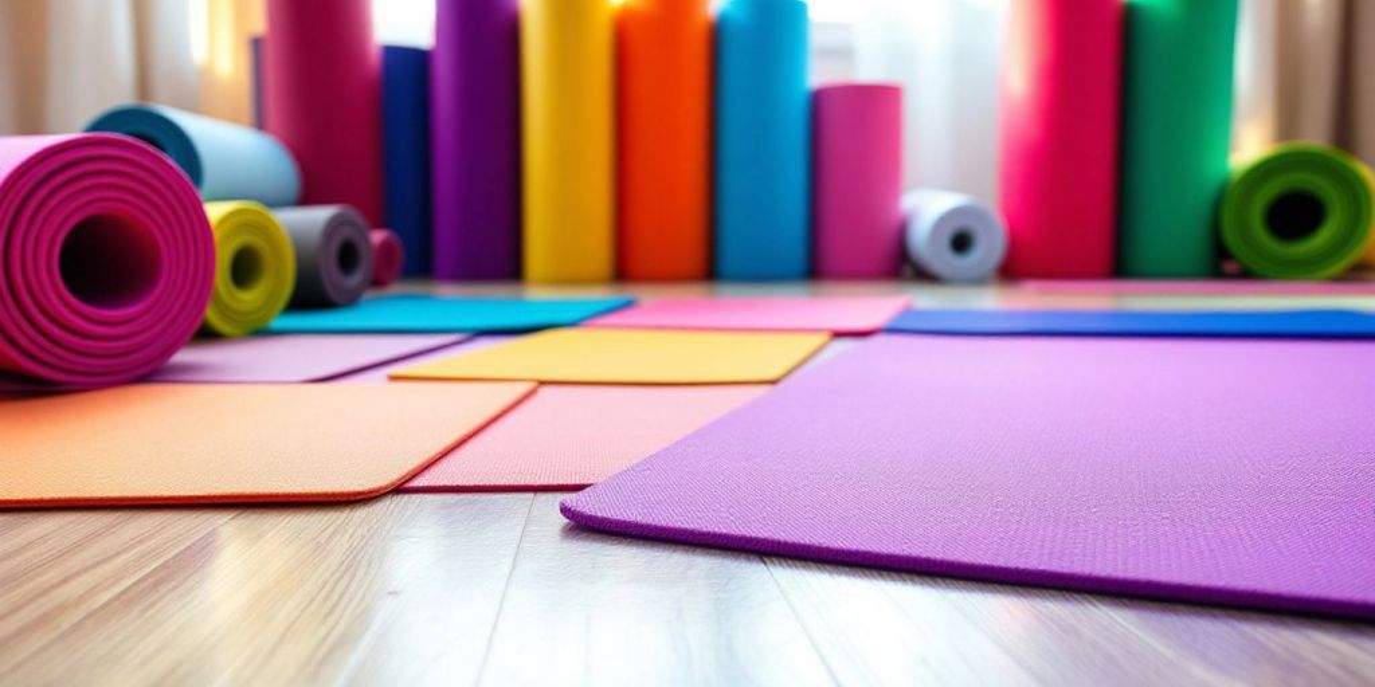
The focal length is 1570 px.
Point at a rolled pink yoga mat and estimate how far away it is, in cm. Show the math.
Location: (858, 180)
Opposite edges: (858, 83), (858, 278)
Span in the image = 278 - 83 = 195 px
Physical span ≈ 49.8 cm
Distance from the camera = focal length * physical span / span in the image = 1570 * 49.8 / 195 = 401.0 cm
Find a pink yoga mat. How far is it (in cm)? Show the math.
Location: (576, 438)
Opposite edges: (400, 490), (766, 388)
Span in the image = sqrt((766 - 400)^2 + (490 - 388)^2) = 380 px
Physical span ≈ 42.4 cm
Distance from the camera = focal length * physical span / span in the image = 1570 * 42.4 / 380 = 175.2 cm
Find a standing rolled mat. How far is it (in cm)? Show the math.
Location: (407, 153)
Opposite edges: (402, 48), (412, 274)
Span in the image = sqrt((412 - 402)^2 + (274 - 48)^2) = 226 px
Physical span ≈ 59.7 cm
Distance from the camera = focal length * physical span / span in the image = 1570 * 59.7 / 226 = 414.7 cm
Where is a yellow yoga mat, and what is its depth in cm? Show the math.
Location: (626, 357)
Opposite edges: (395, 375), (823, 345)
Span in the image = sqrt((823 - 395)^2 + (375 - 345)^2) = 429 px
Physical span ≈ 62.3 cm
Distance from the camera = focal length * physical span / span in the image = 1570 * 62.3 / 429 = 228.0 cm
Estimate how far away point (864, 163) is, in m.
4.004
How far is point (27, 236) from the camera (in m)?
1.978
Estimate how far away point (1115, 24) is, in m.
3.800
